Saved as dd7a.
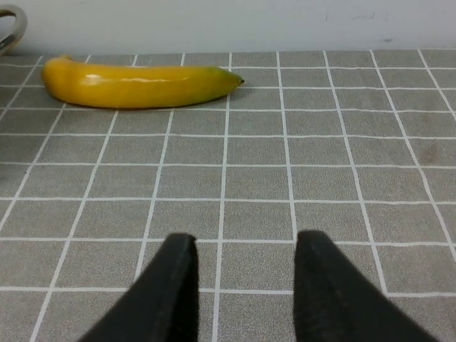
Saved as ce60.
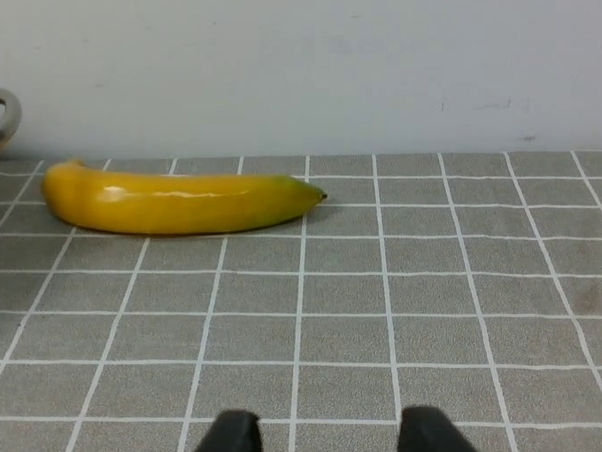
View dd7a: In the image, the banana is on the left.
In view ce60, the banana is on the left.
